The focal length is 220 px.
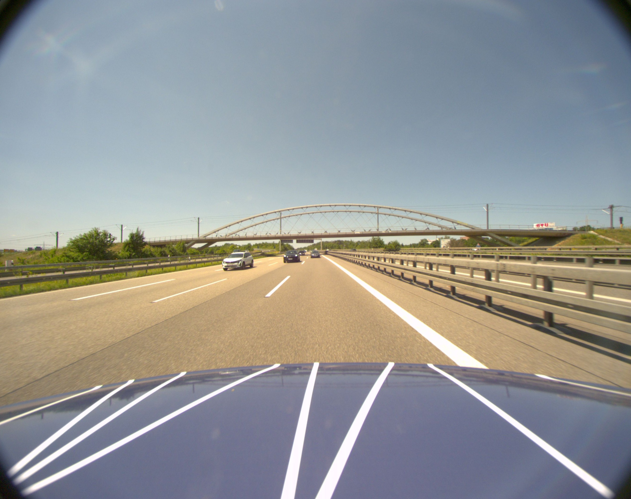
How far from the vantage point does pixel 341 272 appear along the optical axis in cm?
1537

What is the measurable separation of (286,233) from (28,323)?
59524 mm

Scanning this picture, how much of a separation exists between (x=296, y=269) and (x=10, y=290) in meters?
16.0

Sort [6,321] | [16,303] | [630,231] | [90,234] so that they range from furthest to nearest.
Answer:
[630,231] → [90,234] → [16,303] → [6,321]

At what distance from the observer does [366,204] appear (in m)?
60.8

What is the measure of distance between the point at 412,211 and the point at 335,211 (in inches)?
931

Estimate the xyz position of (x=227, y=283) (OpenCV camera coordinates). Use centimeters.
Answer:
(-480, 172, 1191)

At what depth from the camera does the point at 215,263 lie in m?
31.8

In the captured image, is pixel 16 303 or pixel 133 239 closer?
pixel 16 303

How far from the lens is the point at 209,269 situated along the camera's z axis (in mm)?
23533

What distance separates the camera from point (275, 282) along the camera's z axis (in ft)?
38.7

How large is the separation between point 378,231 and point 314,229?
689 inches

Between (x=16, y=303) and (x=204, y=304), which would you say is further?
(x=16, y=303)

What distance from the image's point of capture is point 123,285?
1337 cm

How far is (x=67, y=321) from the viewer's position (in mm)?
6017

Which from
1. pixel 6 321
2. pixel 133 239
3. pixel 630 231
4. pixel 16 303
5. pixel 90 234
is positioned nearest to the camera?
pixel 6 321

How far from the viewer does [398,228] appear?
193ft

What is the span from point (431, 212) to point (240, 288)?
2345 inches

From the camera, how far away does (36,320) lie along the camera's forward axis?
6264mm

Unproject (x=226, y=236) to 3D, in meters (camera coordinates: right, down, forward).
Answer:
(-27.30, -4.69, 67.19)

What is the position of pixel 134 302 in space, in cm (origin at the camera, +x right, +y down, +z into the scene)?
(-670, 184, 813)

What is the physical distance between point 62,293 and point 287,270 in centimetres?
1245

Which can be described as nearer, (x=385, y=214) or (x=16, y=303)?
(x=16, y=303)
